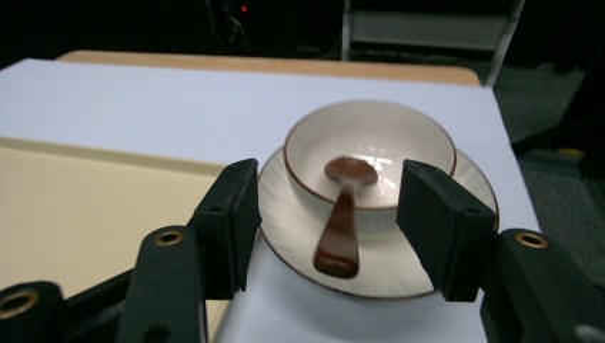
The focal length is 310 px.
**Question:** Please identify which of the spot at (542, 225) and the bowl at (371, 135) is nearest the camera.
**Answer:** bowl at (371, 135)

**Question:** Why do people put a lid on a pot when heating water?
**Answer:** A lid keeps the heat in, so the water boils faster.

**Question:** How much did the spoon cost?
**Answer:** The photo can't show that.

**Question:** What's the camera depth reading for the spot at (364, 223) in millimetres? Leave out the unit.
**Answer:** 180

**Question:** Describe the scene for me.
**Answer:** A pale bowl with a dark rim sits on a matching plate, with a brown spoon resting in it. They are on a white tabletop beside a cream-colored tray, and two black gripper fingers reach in from the bottom. The background is dark, with part of a metal frame visible.

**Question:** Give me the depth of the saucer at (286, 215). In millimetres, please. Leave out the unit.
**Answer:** 240

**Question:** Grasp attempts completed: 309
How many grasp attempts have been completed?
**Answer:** 309 grasp attempts have been completed.

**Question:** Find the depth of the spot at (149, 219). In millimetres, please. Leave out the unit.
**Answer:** 270

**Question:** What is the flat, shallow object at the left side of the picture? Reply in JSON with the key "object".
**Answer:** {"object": "cream-colored tray"}

